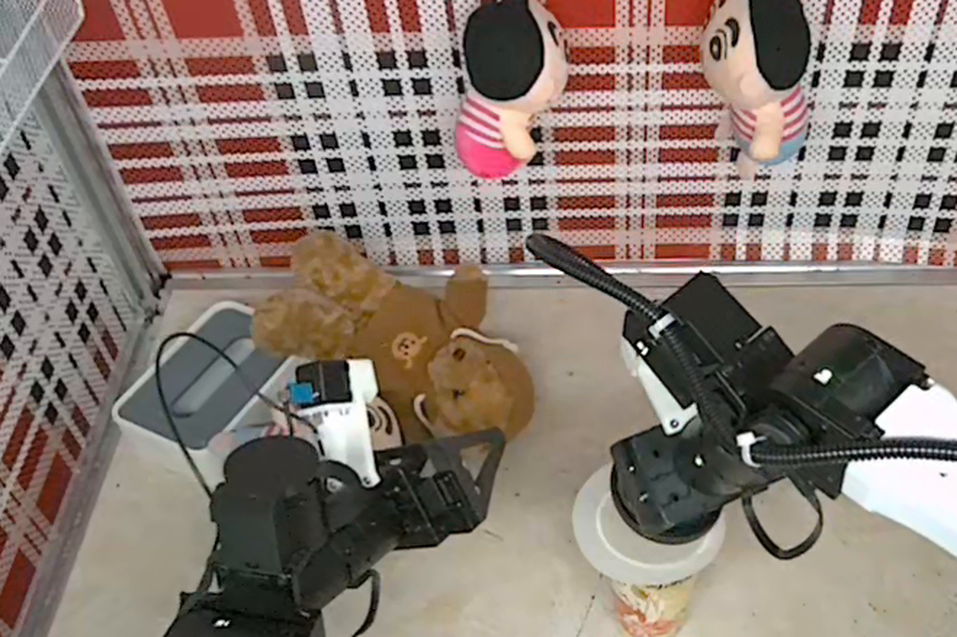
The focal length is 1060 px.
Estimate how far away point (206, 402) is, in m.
1.064
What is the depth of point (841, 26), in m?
1.047
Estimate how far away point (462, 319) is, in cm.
107.8
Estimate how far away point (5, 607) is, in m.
0.990
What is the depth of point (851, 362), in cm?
56.3
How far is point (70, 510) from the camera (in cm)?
110.1
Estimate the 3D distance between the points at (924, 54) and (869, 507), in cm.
68.5
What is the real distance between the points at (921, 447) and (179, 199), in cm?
95.3
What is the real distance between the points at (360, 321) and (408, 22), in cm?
30.2
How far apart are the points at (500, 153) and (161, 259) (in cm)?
50.1
